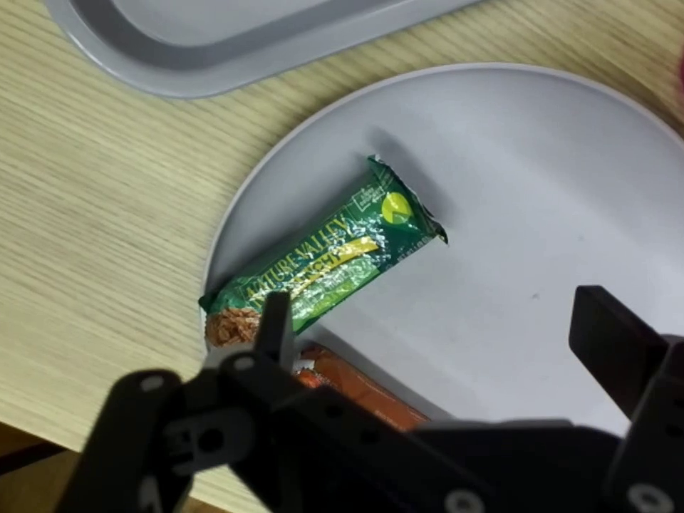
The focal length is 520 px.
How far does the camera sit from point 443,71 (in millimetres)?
224

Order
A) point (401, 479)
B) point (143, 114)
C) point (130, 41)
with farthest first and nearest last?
point (143, 114) → point (130, 41) → point (401, 479)

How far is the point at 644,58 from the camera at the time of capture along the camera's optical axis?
0.745ft

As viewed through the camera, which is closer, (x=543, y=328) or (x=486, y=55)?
(x=486, y=55)

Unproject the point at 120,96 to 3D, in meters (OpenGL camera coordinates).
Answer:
(-0.102, 0.074, -0.239)

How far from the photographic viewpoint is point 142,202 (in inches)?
10.21

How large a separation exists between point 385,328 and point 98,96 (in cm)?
18.0

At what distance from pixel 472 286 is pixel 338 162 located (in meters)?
0.094

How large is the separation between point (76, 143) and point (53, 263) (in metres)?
0.068

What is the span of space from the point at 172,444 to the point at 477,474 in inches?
2.40

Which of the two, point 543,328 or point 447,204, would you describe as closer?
point 447,204

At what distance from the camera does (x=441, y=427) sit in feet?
0.331

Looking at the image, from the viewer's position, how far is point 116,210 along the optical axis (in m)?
0.261

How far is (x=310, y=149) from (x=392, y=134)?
3.8cm

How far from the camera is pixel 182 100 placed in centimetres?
24.0

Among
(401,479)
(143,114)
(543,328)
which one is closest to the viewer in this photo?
(401,479)

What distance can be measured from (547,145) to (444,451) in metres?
0.186

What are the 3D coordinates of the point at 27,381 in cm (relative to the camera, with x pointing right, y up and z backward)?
(-18.5, -7.4, -30.5)

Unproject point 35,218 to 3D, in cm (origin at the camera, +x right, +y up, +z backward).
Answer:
(-15.7, 2.0, -26.5)

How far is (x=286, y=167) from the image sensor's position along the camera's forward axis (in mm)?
242

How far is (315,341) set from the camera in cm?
28.3

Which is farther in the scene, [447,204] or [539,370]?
[539,370]

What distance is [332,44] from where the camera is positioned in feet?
0.679
